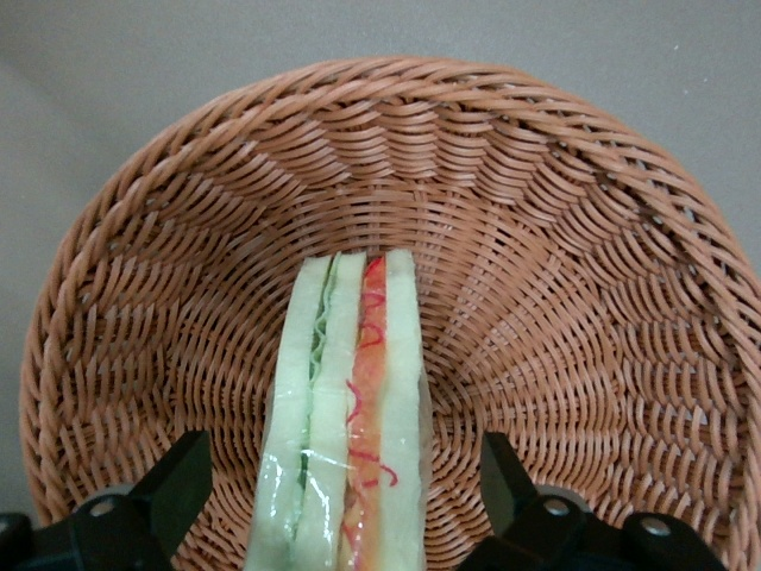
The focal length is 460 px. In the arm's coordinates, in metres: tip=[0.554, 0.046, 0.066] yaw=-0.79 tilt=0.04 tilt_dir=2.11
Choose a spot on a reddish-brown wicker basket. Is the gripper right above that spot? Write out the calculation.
Reddish-brown wicker basket: at (590, 306)
Spot straight below the gripper: (349, 439)
Error right in the picture: about 0.104 m
Error up in the picture: about 0.038 m
Picture right, in the arm's axes = (cos(yaw), sin(yaw)) = (cos(-0.79), sin(-0.79)) = (0.704, -0.710)
Picture up, in the arm's axes = (-sin(yaw), cos(yaw)) = (0.710, 0.704)
Move = error right * picture right + error up * picture up = 0.104 * (0.704, -0.710) + 0.038 * (0.710, 0.704) = (0.100, -0.047) m
Target = tip + move = (0.554, 0.046) + (0.100, -0.047) = (0.654, -0.001) m
Distance to move = sqrt(0.100^2 + (-0.047)^2) = 0.110 m
Lined up (within 0.02 m)? 0.110 >= 0.02, so no
